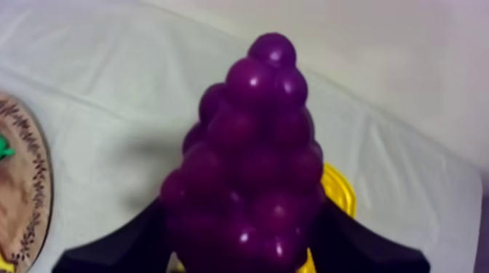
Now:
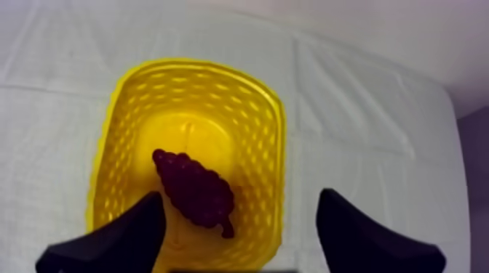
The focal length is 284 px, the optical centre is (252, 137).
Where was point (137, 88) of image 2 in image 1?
hidden
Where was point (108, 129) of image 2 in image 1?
hidden
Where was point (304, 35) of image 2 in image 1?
[376, 111]
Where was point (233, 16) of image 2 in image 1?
[318, 80]
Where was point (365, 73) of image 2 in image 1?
[418, 156]
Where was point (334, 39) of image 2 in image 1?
[400, 118]
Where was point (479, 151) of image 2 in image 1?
out of view
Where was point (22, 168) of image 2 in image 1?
[92, 195]
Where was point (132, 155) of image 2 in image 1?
hidden
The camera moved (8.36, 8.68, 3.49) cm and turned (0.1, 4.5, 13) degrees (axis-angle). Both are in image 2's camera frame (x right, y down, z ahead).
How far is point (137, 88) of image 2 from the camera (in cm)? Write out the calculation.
In image 1: hidden, so can't triangulate
Depth by eye ~ 28.0 cm
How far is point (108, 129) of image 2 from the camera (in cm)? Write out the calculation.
In image 1: hidden, so can't triangulate
Depth by eye ~ 22.3 cm
